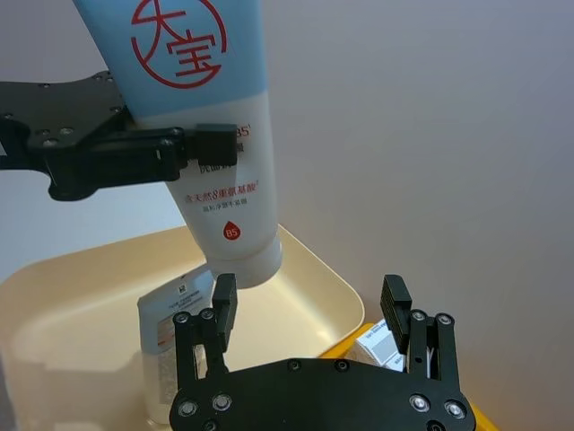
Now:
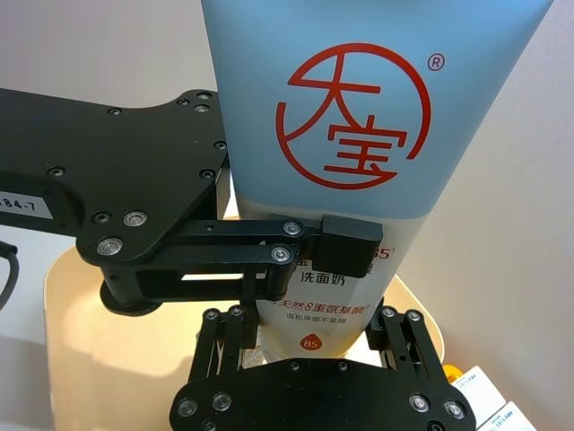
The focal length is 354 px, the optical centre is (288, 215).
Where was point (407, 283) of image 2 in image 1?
[330, 263]
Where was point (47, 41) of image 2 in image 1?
out of view
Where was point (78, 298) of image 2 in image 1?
[26, 314]
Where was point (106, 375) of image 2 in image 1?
[61, 379]
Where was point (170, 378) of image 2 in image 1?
[125, 372]
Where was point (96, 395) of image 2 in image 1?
[52, 397]
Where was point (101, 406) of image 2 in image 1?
[58, 405]
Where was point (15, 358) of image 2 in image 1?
out of view
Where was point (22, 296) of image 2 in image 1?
out of view
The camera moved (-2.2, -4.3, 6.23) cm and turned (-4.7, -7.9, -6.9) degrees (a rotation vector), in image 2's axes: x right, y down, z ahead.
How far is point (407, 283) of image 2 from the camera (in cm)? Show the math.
Same point in image 1: (330, 263)
Lens distortion: small
Corrected for the turn = (330, 263) rotated by (4.7, 7.9, 6.9) degrees = (375, 242)
Disparity in y = 242 − 283 = -41 px
Pixels from centre = 242 − 215 = 27 px
Depth = (focal length × move down − pixels from centre × move ahead) ÷ disparity = (354 × (-4.3) − 27 × 6.23) ÷ (-41) = (-1522.2 − 168.21) ÷ (-41) = -1690.41 ÷ (-41) = 41.2 cm
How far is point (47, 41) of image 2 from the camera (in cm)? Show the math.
Same point in image 1: out of view, so can't triangulate
Depth by eye ≈ 49.9 cm
